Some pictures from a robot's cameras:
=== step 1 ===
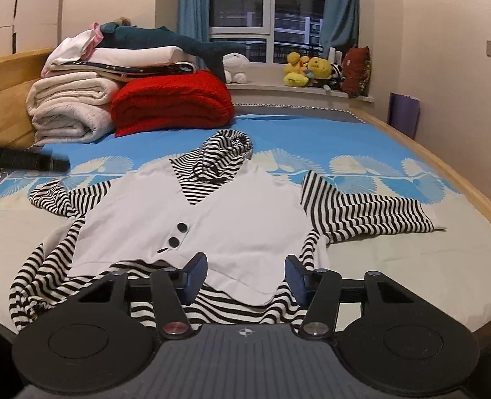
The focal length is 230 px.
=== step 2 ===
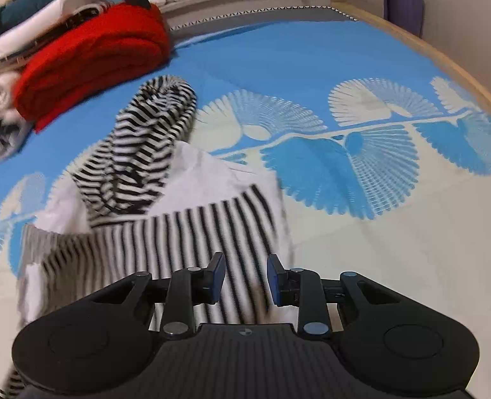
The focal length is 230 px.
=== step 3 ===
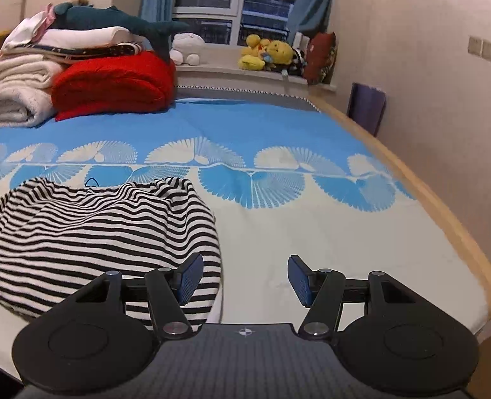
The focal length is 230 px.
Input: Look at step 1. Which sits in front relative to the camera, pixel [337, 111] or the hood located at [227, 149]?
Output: The hood located at [227, 149].
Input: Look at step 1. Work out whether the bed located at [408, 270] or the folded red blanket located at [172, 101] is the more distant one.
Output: The folded red blanket.
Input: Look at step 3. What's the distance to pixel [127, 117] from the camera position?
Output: 85.6 centimetres.
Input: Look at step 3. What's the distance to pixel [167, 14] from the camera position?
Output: 149.2 centimetres.
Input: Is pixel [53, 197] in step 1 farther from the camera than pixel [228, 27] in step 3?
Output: Nope.
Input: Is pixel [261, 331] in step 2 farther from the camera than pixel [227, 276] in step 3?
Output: Nope.
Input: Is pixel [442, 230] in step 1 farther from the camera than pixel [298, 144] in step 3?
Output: Nope.
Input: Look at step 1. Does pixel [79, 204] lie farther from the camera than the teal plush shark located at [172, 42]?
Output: Nope.
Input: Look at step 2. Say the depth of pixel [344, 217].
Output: 27.4 centimetres.
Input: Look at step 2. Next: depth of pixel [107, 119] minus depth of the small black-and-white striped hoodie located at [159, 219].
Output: 20.3 centimetres.
